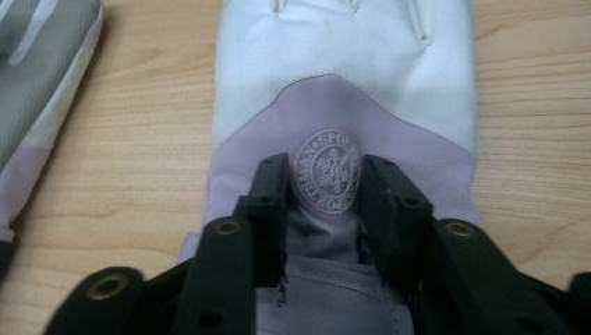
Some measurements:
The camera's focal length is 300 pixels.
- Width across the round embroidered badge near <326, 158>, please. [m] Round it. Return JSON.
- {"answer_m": 0.02}
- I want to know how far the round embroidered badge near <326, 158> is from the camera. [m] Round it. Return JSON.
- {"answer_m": 0.09}
